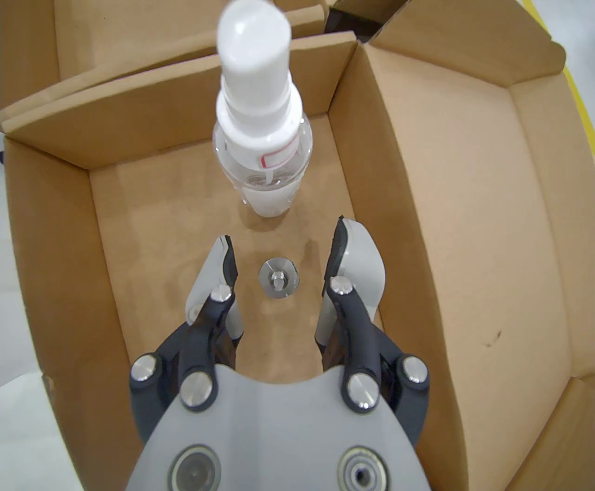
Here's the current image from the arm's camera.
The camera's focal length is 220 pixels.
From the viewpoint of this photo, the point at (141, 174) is 17.7cm away.
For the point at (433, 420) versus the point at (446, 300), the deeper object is the point at (433, 420).
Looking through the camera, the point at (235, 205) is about 18.0cm away.
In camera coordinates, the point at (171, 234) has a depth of 17.7cm.
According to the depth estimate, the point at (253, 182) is 8.7cm from the camera.
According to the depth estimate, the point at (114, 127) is 13.9cm from the camera.
